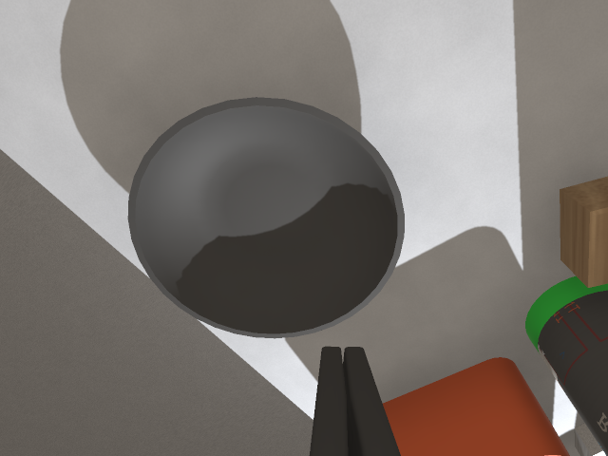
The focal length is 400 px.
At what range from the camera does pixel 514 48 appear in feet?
0.54

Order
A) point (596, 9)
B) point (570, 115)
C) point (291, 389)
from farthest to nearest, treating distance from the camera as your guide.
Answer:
1. point (291, 389)
2. point (570, 115)
3. point (596, 9)

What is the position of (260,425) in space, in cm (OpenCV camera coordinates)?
(-17.4, 79.4, 161.6)

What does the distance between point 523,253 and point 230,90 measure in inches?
6.72

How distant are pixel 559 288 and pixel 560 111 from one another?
0.10m

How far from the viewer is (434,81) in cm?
17.1

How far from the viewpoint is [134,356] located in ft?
4.69

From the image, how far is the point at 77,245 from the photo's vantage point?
1.20m

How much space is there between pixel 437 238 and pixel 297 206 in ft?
0.25

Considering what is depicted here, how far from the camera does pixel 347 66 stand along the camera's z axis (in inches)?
6.63

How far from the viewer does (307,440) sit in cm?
166.3

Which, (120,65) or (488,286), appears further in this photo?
(488,286)

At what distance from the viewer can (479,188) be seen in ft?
0.64

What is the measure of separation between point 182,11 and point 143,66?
0.03 meters

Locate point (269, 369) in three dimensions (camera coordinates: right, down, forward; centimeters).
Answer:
(-2.2, 9.1, 25.9)

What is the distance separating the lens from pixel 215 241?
205 mm

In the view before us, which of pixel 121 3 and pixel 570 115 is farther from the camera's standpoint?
pixel 570 115
